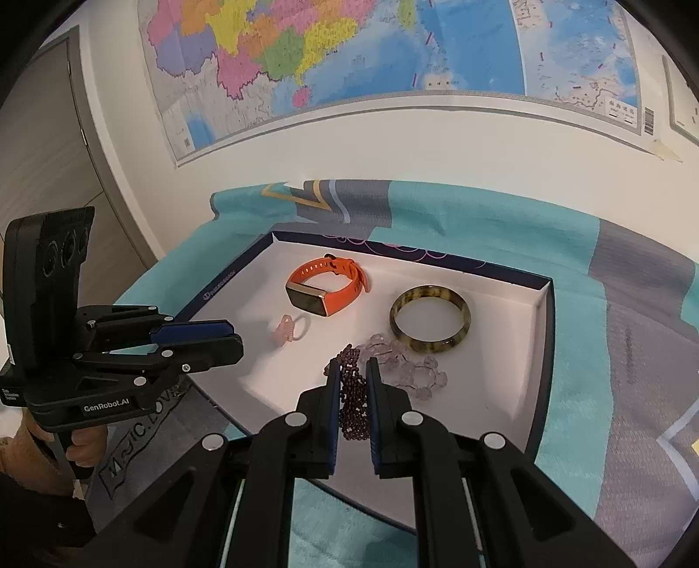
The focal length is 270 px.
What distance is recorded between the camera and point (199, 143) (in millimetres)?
449

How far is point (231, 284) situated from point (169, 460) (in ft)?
0.623

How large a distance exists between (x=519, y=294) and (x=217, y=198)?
57.9 cm

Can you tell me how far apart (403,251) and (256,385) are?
164 millimetres

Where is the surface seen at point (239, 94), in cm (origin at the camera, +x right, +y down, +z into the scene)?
(-18.5, -34.4, 31.7)

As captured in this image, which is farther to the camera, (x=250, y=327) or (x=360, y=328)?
(x=250, y=327)

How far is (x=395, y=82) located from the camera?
21.8cm

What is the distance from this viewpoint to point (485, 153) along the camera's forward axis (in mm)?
227

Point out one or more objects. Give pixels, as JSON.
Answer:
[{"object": "map", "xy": [349, 52]}, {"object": "clear bead bracelet", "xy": [402, 365]}]

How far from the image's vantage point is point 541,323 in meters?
0.163

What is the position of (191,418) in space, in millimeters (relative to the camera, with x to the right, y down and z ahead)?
(-130, 96, 176)

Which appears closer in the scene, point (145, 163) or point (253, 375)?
point (253, 375)

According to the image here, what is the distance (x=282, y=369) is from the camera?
19.6 cm

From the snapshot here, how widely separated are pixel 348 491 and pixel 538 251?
283mm

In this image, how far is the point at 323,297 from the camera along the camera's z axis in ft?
0.685

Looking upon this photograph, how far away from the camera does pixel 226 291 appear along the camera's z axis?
10.38 inches

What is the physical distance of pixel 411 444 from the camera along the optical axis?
0.071m

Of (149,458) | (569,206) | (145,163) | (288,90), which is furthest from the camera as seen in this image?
(145,163)
